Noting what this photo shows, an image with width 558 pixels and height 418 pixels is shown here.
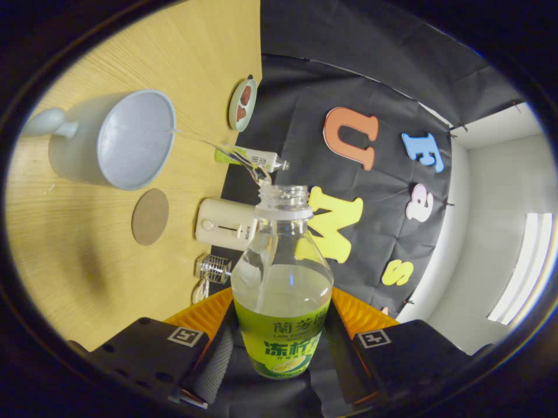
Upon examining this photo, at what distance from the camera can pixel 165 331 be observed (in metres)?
0.060

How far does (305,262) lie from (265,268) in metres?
0.023

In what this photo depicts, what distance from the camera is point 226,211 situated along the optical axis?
509 millimetres

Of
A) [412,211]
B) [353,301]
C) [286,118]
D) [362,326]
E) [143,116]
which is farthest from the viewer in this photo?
[412,211]

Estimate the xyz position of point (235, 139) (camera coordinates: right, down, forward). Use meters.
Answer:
(-0.172, -0.314, 0.679)

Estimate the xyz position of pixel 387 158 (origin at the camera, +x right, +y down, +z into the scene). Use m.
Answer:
(0.539, -0.292, 0.787)

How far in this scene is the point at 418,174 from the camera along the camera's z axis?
825mm

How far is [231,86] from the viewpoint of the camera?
0.434 meters

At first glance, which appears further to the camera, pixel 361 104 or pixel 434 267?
pixel 434 267

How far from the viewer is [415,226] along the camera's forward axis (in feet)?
2.863

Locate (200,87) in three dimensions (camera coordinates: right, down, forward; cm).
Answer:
(-18.3, -32.2, 31.0)

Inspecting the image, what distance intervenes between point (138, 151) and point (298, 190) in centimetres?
26.2

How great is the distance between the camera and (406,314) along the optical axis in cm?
100.7

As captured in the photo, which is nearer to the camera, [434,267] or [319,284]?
[319,284]

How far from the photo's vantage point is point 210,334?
73 millimetres

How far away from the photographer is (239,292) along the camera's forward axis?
0.101 meters

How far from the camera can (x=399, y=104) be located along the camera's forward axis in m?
0.722

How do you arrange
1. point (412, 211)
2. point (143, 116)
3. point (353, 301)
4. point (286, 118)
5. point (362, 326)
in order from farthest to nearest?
point (412, 211), point (286, 118), point (143, 116), point (353, 301), point (362, 326)

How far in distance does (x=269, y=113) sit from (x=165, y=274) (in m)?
0.761

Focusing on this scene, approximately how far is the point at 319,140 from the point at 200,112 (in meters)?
0.518

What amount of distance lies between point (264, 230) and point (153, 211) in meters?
0.331

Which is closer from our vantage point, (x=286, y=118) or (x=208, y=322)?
(x=208, y=322)

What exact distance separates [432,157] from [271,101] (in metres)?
1.004
